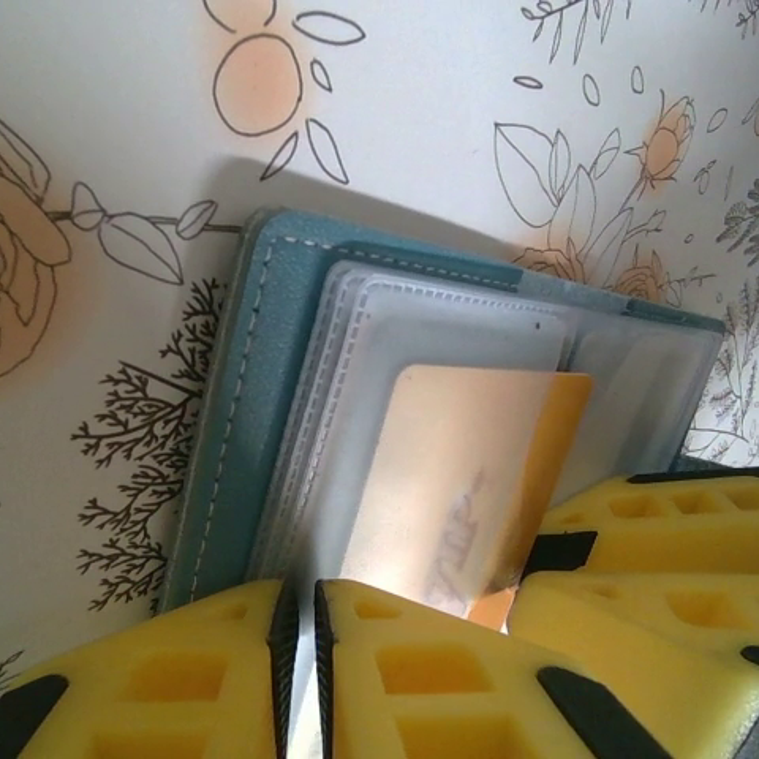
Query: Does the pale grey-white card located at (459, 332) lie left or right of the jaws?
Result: Right, judging by the image.
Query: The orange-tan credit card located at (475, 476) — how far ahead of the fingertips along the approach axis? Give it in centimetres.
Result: The orange-tan credit card located at (475, 476): 1.7 cm.
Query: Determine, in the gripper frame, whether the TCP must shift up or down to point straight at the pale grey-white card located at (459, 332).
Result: It's up in the gripper's frame.
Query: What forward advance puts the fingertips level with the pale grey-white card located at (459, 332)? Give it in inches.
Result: Around 0.6 in forward.
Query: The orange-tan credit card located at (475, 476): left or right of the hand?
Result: From what I can see, right.
